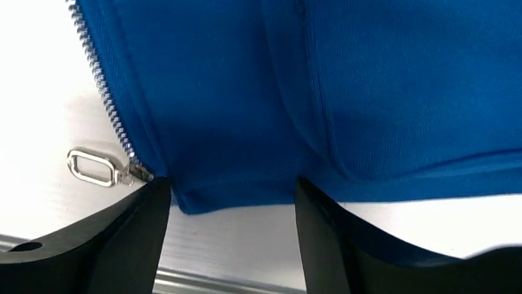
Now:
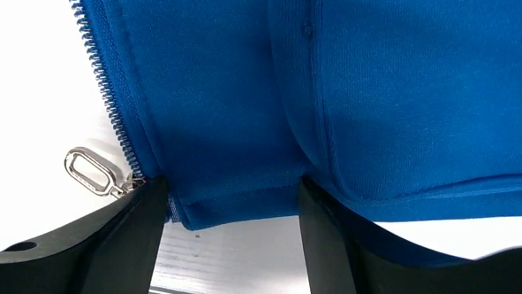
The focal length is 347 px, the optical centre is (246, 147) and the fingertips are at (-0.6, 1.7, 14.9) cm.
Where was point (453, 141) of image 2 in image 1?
[453, 117]
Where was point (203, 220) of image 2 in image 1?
[201, 206]
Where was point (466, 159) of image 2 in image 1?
[467, 133]
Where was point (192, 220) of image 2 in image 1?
[190, 206]
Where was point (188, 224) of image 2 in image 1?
[186, 209]
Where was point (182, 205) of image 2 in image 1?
[180, 193]
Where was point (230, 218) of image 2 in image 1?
[229, 204]
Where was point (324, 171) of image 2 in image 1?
[323, 154]
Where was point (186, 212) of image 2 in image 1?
[184, 198]
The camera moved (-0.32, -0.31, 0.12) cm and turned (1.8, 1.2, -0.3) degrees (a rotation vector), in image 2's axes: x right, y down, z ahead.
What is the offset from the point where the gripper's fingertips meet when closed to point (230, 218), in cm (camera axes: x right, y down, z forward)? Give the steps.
In image 1: (229, 204)
Lens distortion: small
With the camera's turn undone = (229, 204) rotated by (-1.8, -1.2, 0.3) degrees = (221, 215)
Shift in x = 221 − 230 = -9 px, too small to triangulate
Depth ≈ 15.2 cm
Right of the camera = (x − centre x) × depth ÷ focal length = (230 − 246) × 15.2 ÷ 347 = -0.7 cm
Down from the camera = (y − centre y) × depth ÷ focal length = (218 − 147) × 15.2 ÷ 347 = 3.1 cm
Offset = (right, down, depth) − fingertips = (-0.7, 3.1, 15.2) − (-0.6, 1.7, 14.9) = (-0.1, 1.4, 0.3) cm
Between the fingers? maybe
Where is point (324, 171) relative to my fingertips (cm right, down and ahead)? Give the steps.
In image 1: (323, 154)
Lens distortion: small
With the camera's turn undone = (323, 154) rotated by (-1.8, -1.2, 0.3) degrees = (315, 165)
Shift in x = 315 − 324 = -9 px, too small to triangulate
Depth ≈ 14.3 cm
Right of the camera = (x − centre x) × depth ÷ focal length = (324 − 246) × 14.3 ÷ 347 = 3.2 cm
Down from the camera = (y − centre y) × depth ÷ focal length = (171 − 147) × 14.3 ÷ 347 = 1.0 cm
Offset = (right, down, depth) − fingertips = (3.2, 1.0, 14.3) − (-0.6, 1.7, 14.9) = (3.8, -0.7, -0.6) cm
Between the fingers? maybe
